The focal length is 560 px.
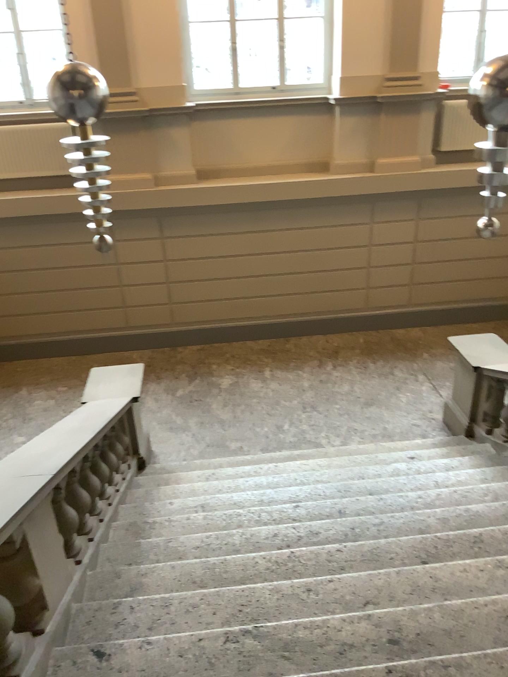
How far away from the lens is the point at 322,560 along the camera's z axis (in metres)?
3.07

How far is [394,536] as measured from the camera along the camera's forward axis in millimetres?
3303

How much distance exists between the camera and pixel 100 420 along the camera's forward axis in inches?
146

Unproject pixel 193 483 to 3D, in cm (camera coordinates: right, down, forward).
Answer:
(-48, 124, 456)

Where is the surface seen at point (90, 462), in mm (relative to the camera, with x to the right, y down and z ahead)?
(-1014, 820, 3500)

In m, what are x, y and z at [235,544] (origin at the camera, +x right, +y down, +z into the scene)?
(-0.10, 1.29, 3.39)

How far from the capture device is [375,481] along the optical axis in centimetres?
434

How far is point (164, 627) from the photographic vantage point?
8.29 ft

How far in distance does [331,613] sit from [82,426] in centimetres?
186

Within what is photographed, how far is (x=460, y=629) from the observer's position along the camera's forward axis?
2.38 meters

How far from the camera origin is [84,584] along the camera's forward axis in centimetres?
300

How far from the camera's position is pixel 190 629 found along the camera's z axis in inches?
98.1

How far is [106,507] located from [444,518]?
2264 mm

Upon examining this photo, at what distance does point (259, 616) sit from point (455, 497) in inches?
74.2

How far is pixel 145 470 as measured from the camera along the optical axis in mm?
4926
